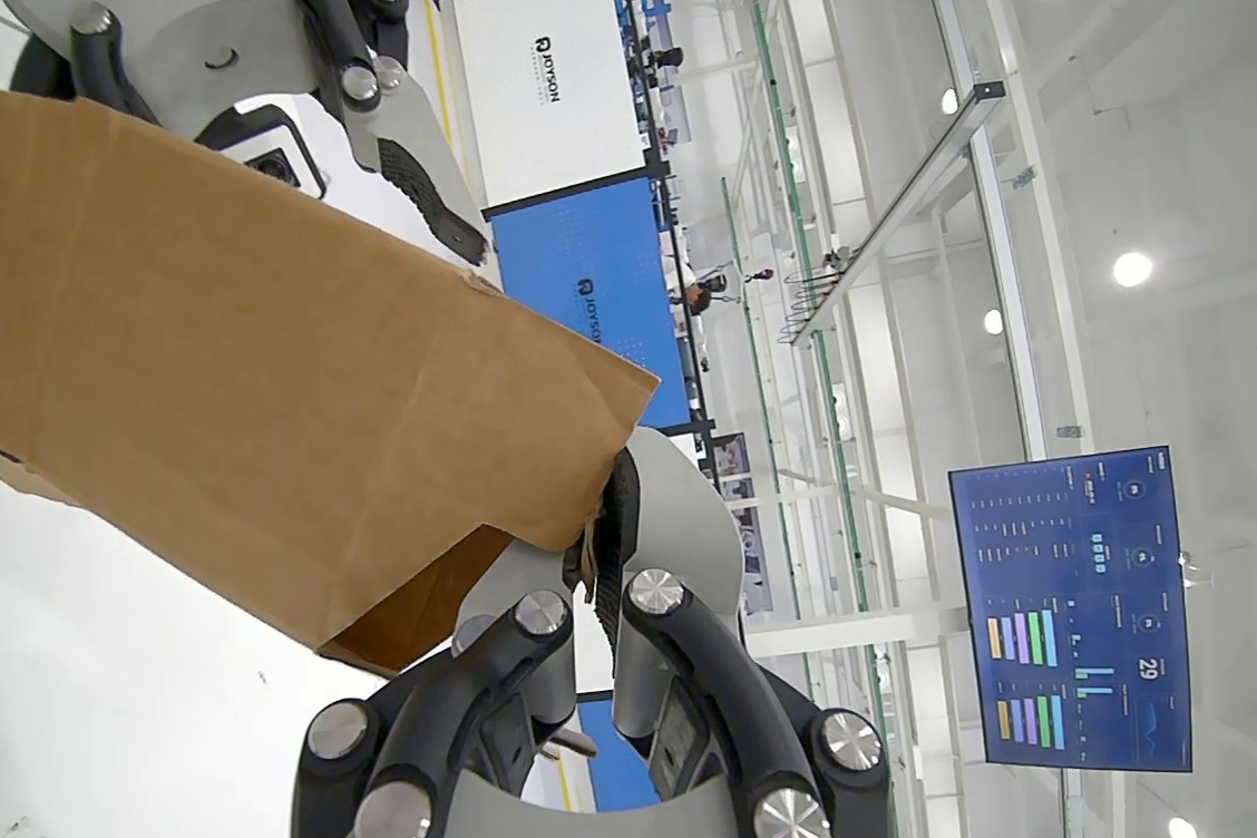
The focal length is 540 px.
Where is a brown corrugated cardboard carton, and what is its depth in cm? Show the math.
Position in the image: (173, 344)
Edges: (143, 544), (315, 202)
Apparent span = √((315 − 143)² + (544 − 202)²) = 383 px
Physical span ≈ 8.1 cm
Depth = focal length × physical span ÷ apparent span = 540 × 8.1 ÷ 383 = 11.4 cm
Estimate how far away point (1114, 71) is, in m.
3.238
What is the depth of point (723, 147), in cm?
478.1
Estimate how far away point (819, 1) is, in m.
4.769
